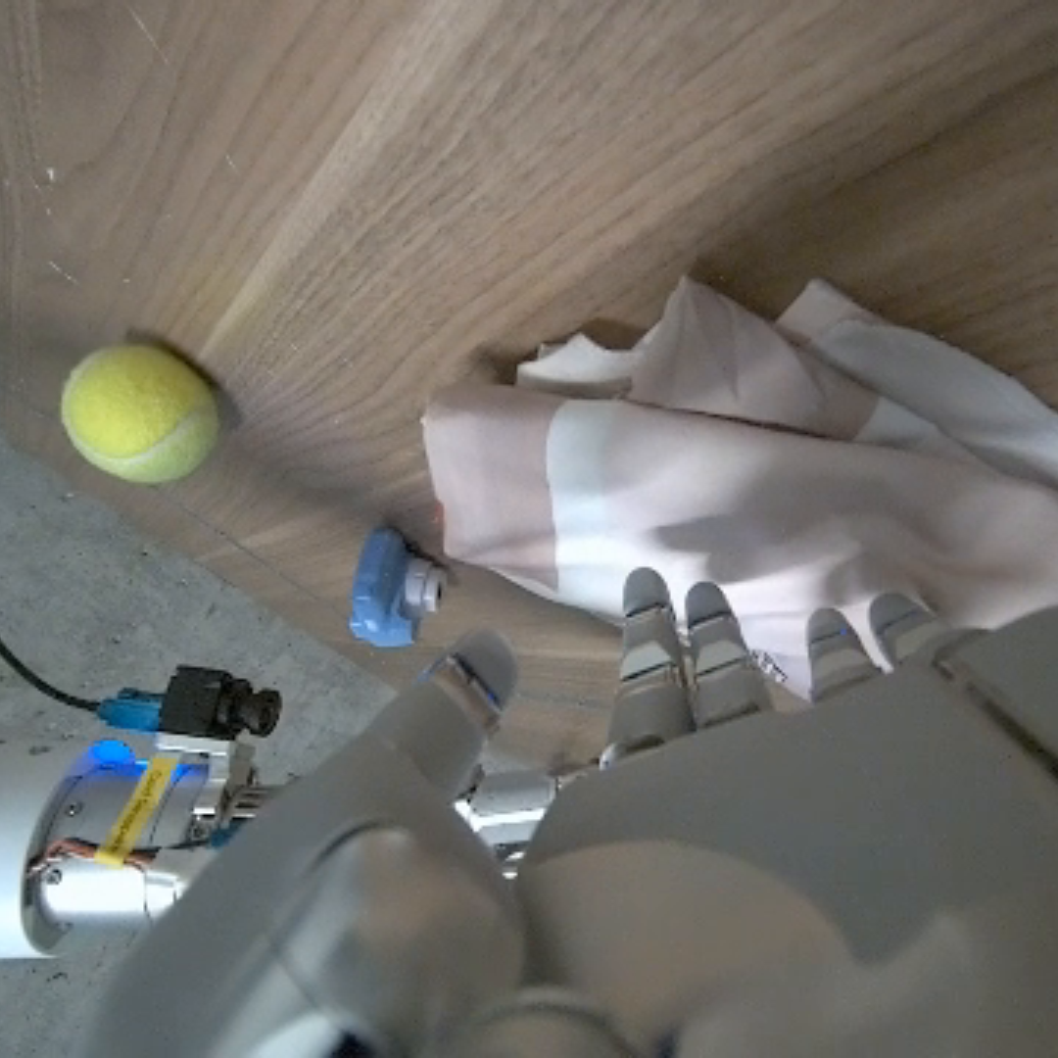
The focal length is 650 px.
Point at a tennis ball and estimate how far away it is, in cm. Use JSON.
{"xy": [133, 401], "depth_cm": 37.3}
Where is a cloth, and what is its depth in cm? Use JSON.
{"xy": [806, 459], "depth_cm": 16.9}
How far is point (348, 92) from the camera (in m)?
0.189
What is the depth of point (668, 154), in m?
0.164
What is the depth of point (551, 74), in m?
0.161
